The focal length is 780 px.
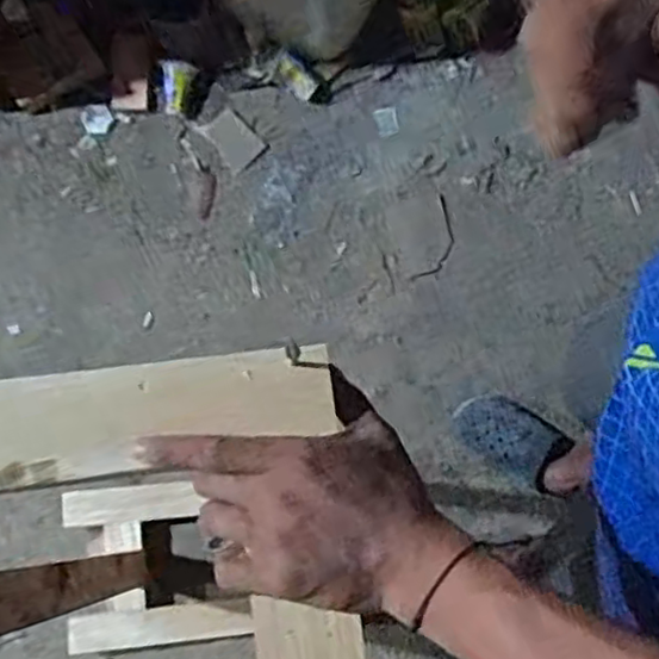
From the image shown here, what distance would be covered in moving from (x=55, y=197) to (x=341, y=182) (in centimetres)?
53.1

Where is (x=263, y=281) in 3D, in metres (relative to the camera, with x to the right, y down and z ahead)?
(-0.116, -0.083, 1.506)

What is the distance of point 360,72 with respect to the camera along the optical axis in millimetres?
1593

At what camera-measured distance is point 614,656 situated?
12.29 inches

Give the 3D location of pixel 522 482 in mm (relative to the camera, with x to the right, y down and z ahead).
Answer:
(348, 276, 1351)

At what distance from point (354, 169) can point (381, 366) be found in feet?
1.28

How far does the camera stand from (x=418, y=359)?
4.803 ft

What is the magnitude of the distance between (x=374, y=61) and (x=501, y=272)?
0.48 metres

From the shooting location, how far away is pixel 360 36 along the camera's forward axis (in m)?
1.57

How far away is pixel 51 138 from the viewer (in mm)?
1581

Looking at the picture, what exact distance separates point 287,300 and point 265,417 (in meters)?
1.06

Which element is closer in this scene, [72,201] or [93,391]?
[93,391]

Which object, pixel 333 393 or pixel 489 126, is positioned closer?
pixel 333 393

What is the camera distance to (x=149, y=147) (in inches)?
61.95

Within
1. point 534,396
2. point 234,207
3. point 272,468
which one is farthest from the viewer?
point 234,207

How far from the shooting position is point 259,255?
1515 millimetres

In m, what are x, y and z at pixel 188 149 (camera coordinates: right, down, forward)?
(-0.256, -0.331, 1.566)

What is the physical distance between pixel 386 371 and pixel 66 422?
1.05 meters

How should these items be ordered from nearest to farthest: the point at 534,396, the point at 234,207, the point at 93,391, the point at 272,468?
the point at 272,468 < the point at 93,391 < the point at 534,396 < the point at 234,207

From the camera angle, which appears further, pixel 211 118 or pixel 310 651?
pixel 211 118

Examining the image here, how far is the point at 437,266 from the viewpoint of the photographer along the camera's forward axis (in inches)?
60.12

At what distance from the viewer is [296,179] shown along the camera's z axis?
1549 millimetres

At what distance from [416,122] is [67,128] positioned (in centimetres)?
65.7
